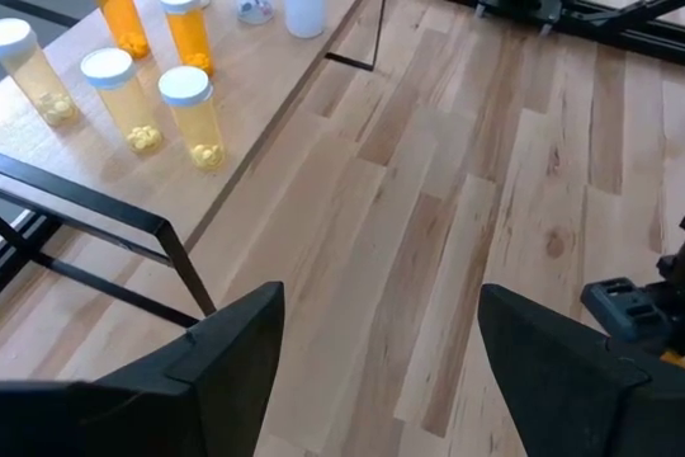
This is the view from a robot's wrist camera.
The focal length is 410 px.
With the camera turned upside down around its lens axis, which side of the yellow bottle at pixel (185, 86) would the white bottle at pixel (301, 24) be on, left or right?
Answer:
left
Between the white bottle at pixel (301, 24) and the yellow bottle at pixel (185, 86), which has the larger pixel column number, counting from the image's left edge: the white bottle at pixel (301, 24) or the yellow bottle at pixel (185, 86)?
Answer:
the white bottle
